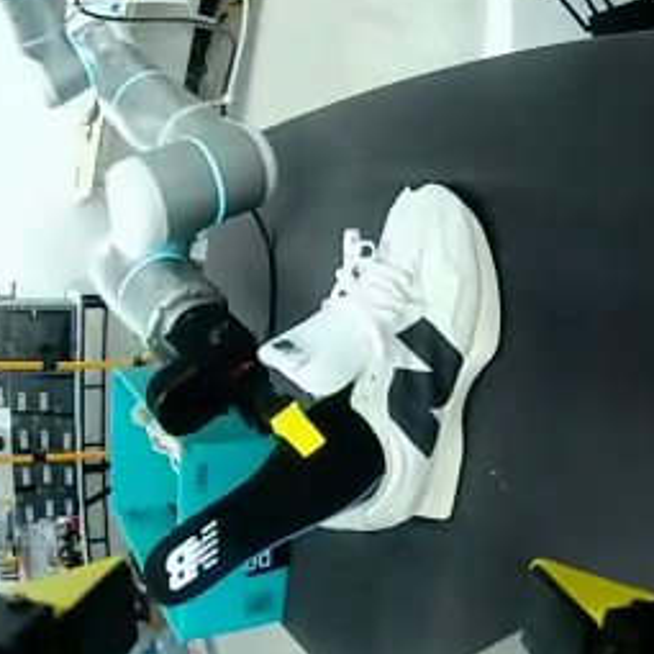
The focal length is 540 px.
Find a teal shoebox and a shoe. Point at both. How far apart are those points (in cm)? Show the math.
Teal shoebox: at (147, 488), depth ≈ 98.2 cm
Shoe: at (403, 334), depth ≈ 40.5 cm
Offset in the image plane ≈ 46.5 cm
Depth offset = 98.2 - 40.5 = 57.7 cm
Distance = sqrt(offset in the image plane^2 + depth offset^2) = sqrt(46.5^2 + 57.7^2) = 74.1 cm
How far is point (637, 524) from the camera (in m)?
0.309
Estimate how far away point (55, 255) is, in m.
2.937
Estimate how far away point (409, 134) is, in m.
0.488
